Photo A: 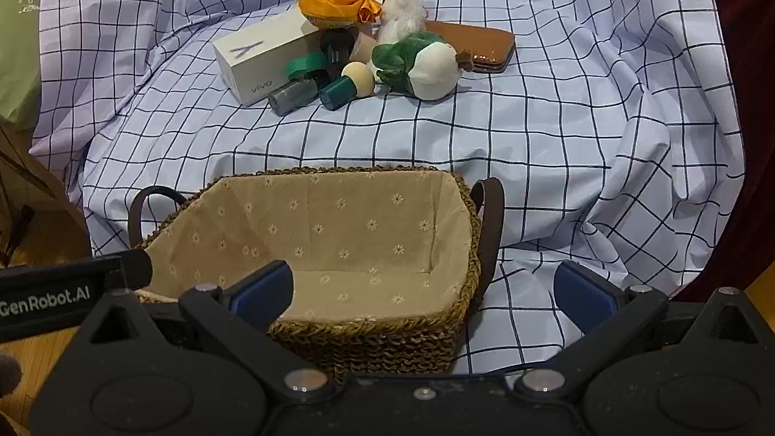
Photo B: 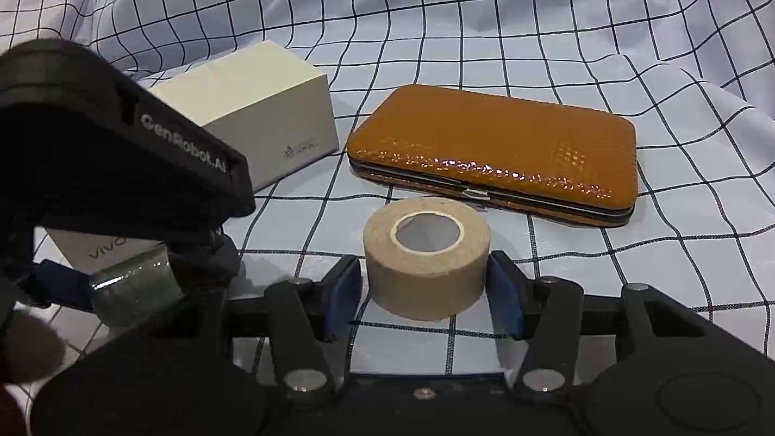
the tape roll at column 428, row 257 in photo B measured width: 3.9 cm
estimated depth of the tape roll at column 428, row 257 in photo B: 12.5 cm
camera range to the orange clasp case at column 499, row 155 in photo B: 19.8 cm
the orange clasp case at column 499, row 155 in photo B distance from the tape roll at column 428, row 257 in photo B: 8.7 cm
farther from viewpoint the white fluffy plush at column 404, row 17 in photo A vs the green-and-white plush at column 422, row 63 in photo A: the white fluffy plush
